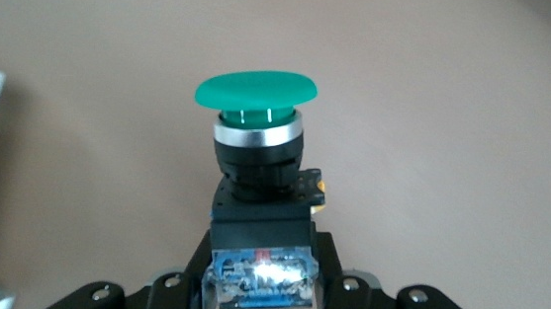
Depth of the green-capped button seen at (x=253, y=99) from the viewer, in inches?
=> It's roughly 4.5in from the lens.
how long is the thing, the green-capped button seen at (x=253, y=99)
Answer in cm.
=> Looks like 3.6cm.
